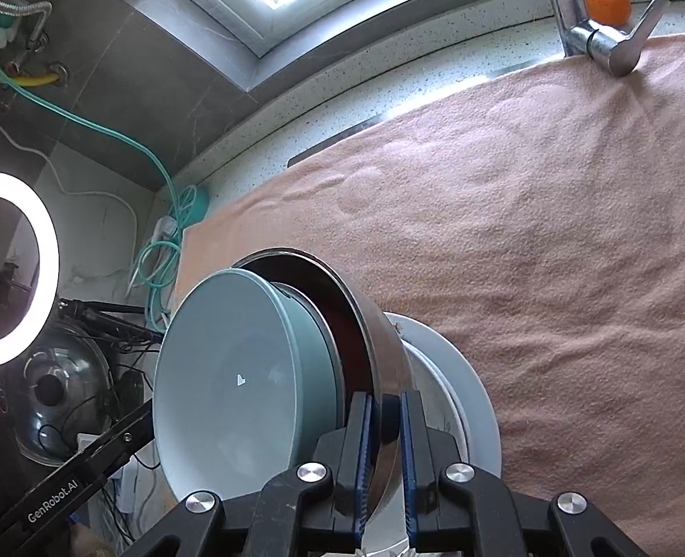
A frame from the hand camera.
| measured depth of point (458, 10) | 35 centimetres |
| depth to point (572, 274) | 20 centimetres |
| point-to-point distance point (458, 10)–point (572, 274) | 37 centimetres |
| measured depth of point (584, 249) | 20 centimetres |
| distance from camera to point (577, 188) | 21 centimetres |
| measured depth of point (458, 3) | 35 centimetres |
| d(point (650, 352), point (577, 188)) | 12 centimetres |
| point (139, 358) depth estimate | 59 centimetres |
